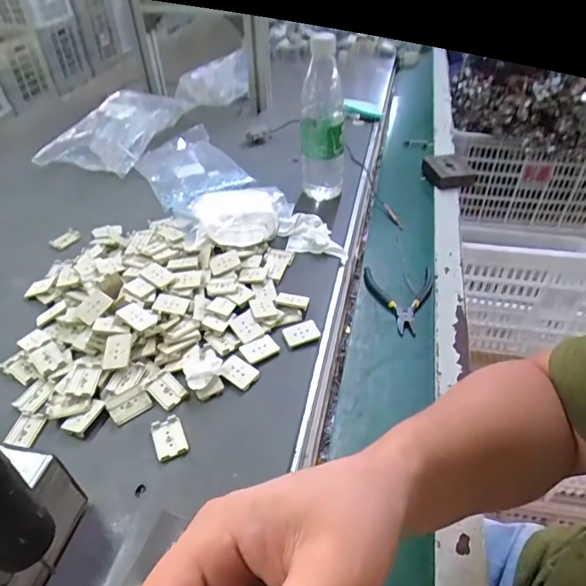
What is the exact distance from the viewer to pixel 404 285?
613 millimetres

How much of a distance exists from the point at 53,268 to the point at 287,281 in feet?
1.013

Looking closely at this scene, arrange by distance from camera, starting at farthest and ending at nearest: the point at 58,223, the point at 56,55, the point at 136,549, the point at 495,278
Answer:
the point at 56,55 → the point at 495,278 → the point at 58,223 → the point at 136,549

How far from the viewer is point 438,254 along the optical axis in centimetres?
67.4

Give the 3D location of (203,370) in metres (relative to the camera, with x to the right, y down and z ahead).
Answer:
(-0.087, 0.075, 0.447)

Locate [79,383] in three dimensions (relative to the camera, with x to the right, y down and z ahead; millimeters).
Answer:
(-209, 89, 454)

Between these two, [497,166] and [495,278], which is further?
[497,166]

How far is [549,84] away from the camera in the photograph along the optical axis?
5.455 ft

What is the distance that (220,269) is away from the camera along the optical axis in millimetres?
573

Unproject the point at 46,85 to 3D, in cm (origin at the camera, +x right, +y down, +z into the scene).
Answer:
(-113.2, -95.2, 212.3)

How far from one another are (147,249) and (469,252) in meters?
0.606

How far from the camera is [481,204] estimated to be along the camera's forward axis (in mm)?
1562

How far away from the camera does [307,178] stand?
713mm

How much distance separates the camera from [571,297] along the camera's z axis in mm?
958

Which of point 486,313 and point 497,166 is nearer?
point 486,313

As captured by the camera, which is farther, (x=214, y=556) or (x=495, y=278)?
(x=495, y=278)

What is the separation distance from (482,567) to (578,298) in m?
0.764

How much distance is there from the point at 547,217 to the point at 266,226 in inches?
51.87

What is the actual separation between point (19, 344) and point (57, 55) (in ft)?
7.114

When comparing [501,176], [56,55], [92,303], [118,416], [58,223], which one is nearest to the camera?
[118,416]

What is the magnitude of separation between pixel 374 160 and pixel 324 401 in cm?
58.3

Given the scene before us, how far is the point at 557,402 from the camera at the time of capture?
0.318 metres

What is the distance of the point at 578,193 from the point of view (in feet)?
5.046
